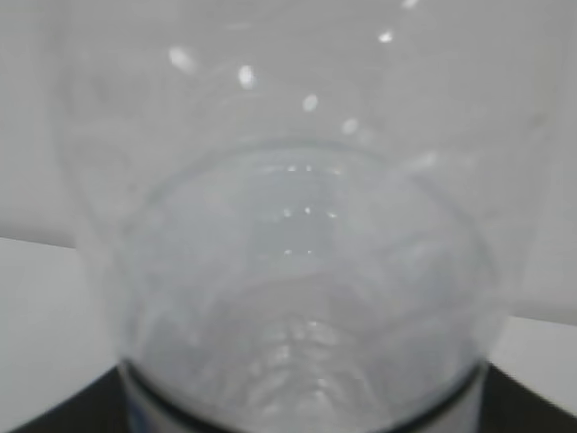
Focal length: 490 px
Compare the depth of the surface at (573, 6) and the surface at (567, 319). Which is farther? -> The surface at (567, 319).
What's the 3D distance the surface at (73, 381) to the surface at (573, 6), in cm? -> 34.2cm.
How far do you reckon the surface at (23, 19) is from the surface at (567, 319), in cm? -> 41.2cm.
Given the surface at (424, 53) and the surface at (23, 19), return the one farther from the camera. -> The surface at (23, 19).
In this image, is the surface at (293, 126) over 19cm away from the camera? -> Yes.
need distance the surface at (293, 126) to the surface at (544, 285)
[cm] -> 19.9cm.
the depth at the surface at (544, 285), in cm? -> 32.9cm.
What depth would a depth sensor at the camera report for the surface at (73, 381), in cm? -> 30.5cm.
